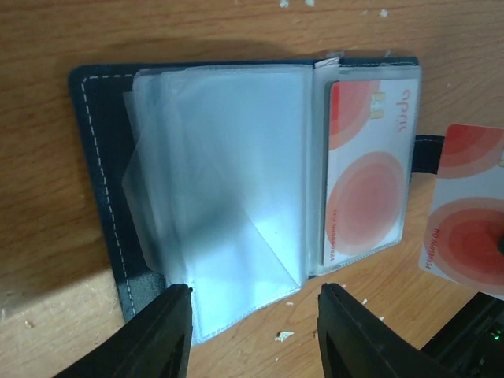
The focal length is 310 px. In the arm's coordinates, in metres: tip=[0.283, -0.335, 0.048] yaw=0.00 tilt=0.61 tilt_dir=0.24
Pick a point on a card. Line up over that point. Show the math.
Card: at (465, 234)
Going straight down, the gripper lands at: (224, 275)
Gap right in the picture ≈ 0.118 m
Gap up in the picture ≈ -0.004 m
Picture right, in the arm's axes = (cos(yaw), sin(yaw)) = (cos(0.00), sin(0.00)) = (1.000, 0.000)
Picture up, in the arm's axes = (-sin(yaw), cos(yaw)) = (0.000, 1.000)
Move = gap right × picture right + gap up × picture up = 0.118 × (1.000, 0.000) + (-0.004) × (0.000, 1.000) = (0.118, -0.004) m
Target = tip + move = (0.283, -0.335) + (0.118, -0.004) = (0.401, -0.339) m
Length of the move = √(0.118² + (-0.004)²) = 0.118 m
Already lined up (within 0.02 m)? 0.118 ≥ 0.02, so no
